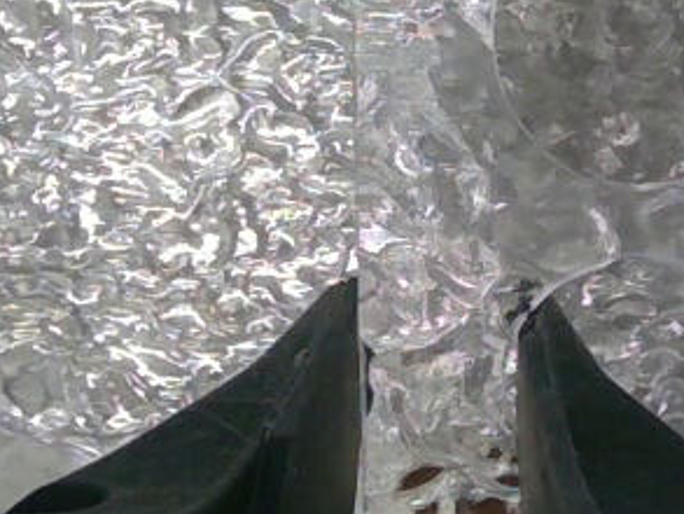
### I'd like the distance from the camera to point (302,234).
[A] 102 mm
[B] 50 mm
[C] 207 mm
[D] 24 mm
C

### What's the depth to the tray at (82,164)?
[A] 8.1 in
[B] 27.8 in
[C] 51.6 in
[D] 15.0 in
A

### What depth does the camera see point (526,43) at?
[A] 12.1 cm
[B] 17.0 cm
A

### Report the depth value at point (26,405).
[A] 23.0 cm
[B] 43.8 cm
A

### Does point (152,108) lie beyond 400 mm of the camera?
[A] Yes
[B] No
B

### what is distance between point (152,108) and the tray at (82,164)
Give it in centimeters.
1.9 cm

